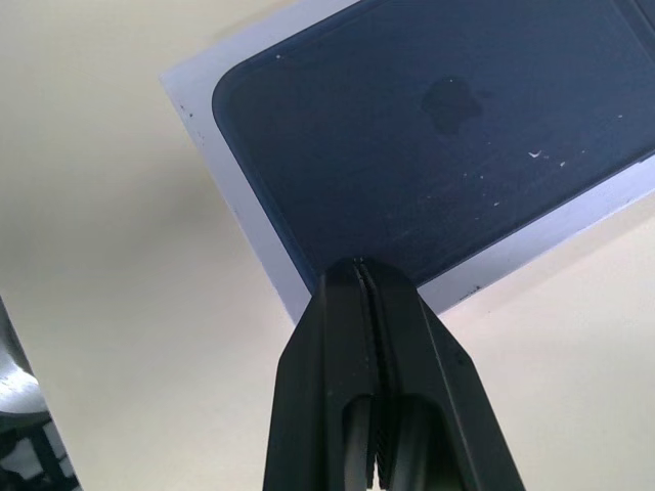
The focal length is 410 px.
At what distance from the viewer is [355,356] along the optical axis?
0.205 feet

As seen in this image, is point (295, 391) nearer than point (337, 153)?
Yes

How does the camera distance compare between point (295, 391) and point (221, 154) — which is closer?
point (295, 391)

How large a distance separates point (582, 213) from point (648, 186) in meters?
0.02

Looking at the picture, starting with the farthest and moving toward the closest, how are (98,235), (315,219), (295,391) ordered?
(98,235), (315,219), (295,391)

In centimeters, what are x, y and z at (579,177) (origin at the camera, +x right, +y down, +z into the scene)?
(6.7, -1.8, 10.4)

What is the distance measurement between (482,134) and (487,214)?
0.070 ft

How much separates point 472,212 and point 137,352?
0.374 feet

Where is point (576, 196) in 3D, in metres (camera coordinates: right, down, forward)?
(0.065, -0.012, 0.103)

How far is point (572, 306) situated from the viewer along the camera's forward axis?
137mm

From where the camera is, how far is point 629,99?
10.7 centimetres

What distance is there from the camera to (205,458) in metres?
0.13

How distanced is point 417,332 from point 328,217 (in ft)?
0.14

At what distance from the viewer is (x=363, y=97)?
106mm

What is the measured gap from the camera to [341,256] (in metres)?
0.10

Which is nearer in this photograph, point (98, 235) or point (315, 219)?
point (315, 219)

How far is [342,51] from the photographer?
0.354 feet

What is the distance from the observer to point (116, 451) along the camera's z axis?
5.12 inches

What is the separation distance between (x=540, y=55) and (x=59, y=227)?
0.529 ft

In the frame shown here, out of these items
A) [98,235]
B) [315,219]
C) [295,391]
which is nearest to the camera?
[295,391]

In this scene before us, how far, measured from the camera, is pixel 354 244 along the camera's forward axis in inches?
3.97

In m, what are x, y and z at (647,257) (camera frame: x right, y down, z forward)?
(0.113, 0.004, 0.138)

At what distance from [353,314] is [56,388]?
0.391ft
